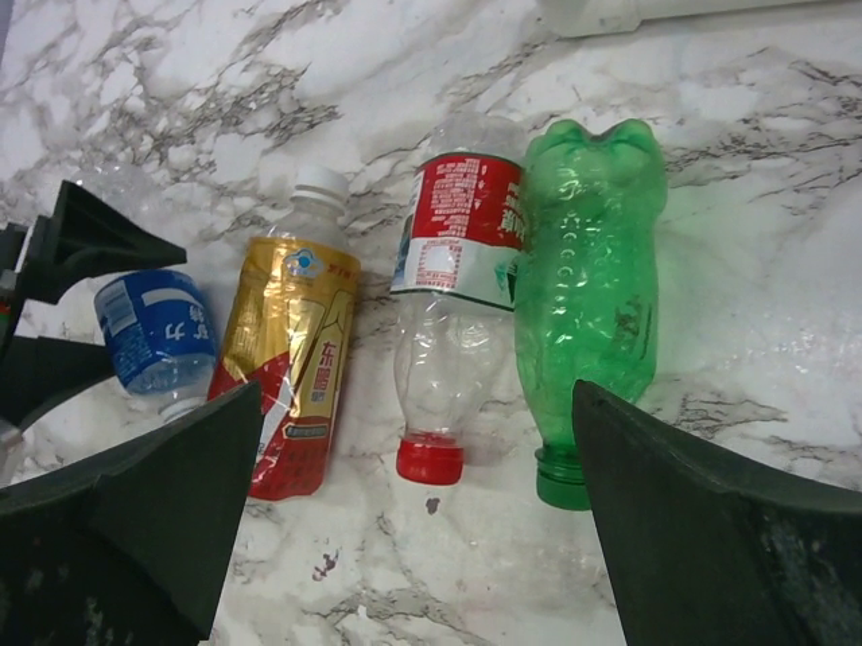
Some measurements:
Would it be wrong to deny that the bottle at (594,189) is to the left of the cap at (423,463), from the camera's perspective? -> No
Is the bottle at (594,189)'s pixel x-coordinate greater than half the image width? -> Yes
